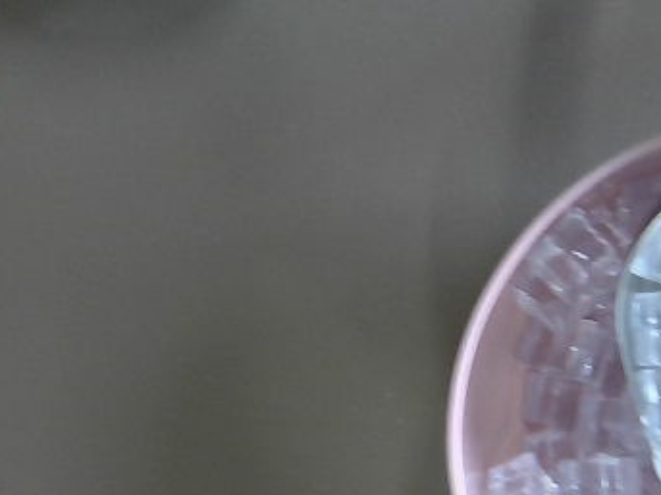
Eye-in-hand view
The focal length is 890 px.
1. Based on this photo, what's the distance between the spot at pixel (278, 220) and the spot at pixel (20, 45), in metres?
0.129 metres
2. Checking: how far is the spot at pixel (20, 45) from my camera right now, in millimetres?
379 millimetres
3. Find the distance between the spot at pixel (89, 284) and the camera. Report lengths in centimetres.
37.1 centimetres
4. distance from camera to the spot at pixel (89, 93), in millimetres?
377 millimetres
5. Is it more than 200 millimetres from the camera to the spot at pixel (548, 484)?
yes
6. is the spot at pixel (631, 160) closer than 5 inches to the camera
no
